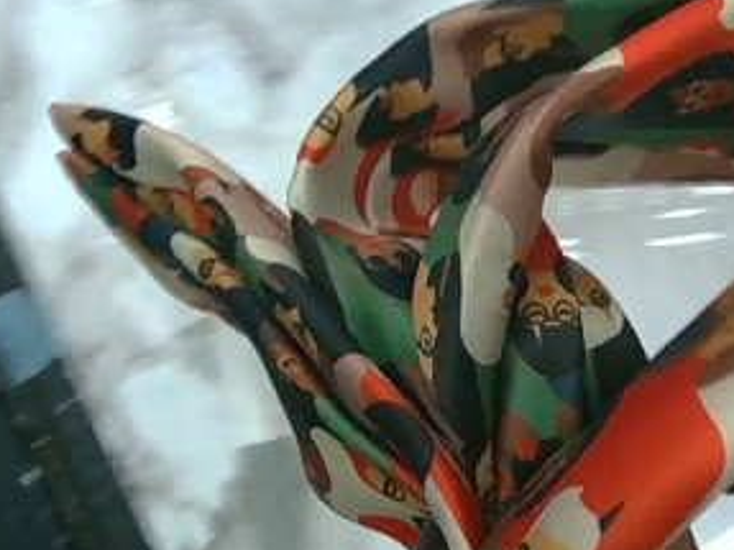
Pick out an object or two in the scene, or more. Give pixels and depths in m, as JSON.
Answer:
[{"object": "necktie", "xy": [569, 374], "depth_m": 0.114}]

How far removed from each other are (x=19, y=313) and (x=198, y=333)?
0.228 feet

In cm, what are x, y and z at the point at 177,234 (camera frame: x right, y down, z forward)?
(-2.7, -0.6, 15.7)

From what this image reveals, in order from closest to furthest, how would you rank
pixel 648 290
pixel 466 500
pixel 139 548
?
pixel 466 500 < pixel 648 290 < pixel 139 548

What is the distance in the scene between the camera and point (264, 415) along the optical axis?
381 mm

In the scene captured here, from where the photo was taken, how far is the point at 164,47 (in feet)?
1.295

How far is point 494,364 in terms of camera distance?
0.115 m

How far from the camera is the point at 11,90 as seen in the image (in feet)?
1.328

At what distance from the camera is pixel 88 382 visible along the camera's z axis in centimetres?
39.3

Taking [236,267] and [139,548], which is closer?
[236,267]

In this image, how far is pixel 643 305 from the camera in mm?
356

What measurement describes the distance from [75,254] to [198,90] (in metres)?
0.075

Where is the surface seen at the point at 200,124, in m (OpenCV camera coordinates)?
(-0.058, -0.054, 0.391)

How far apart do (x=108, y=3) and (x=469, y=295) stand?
0.319 m

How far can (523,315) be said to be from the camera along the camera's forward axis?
0.118 m

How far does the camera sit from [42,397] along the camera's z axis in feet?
1.314

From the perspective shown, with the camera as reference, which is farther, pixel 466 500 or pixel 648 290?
pixel 648 290

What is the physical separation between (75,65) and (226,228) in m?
0.274
